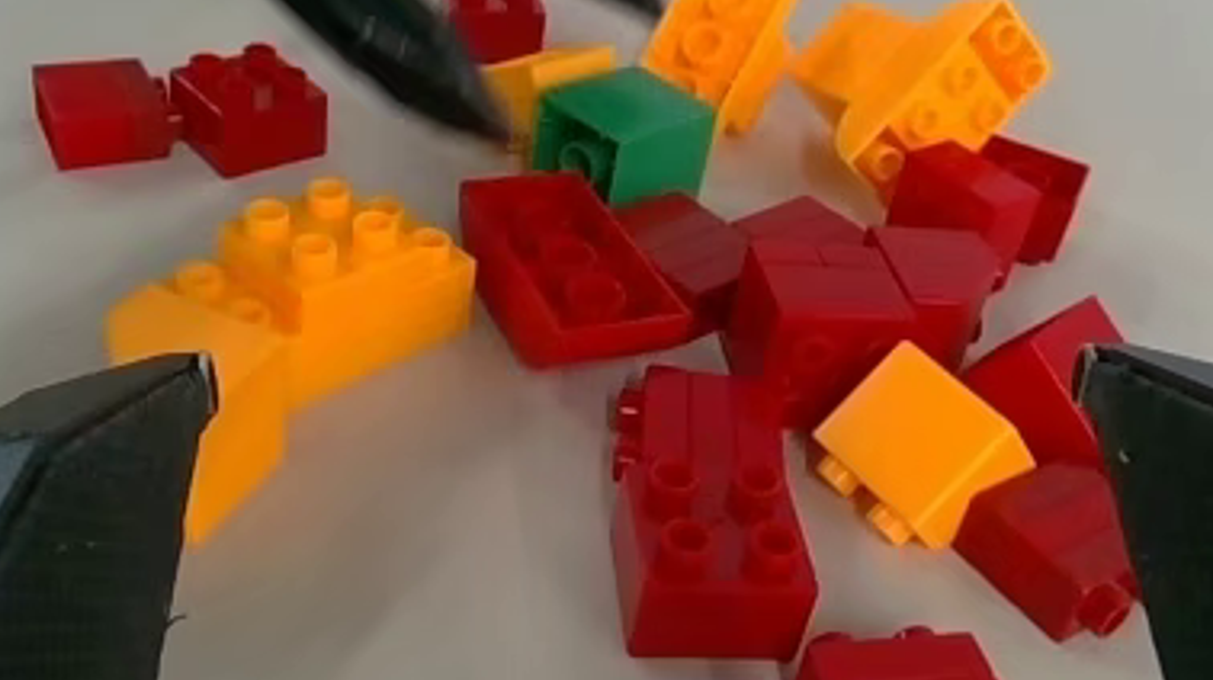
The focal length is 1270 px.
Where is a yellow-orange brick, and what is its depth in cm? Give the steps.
Position in the image: (912, 437)
Endpoints: (854, 391), (970, 502)
Size in pixels = √((970 − 854)² + (502 − 391)²) = 161 px
Physical size ≈ 3.1 cm
Distance = focal length × physical size / size in pixels = 1270 × 3.1 / 161 = 24.5 cm
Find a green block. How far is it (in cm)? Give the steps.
Position in the image: (620, 129)
Endpoints: (537, 136), (714, 136)
Size in pixels = 714 − 537 = 177 px
Physical size ≈ 4.6 cm
Distance = focal length × physical size / size in pixels = 1270 × 4.6 / 177 = 33.0 cm
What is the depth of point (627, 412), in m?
0.258
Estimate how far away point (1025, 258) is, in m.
0.348
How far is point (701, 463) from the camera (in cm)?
24.2
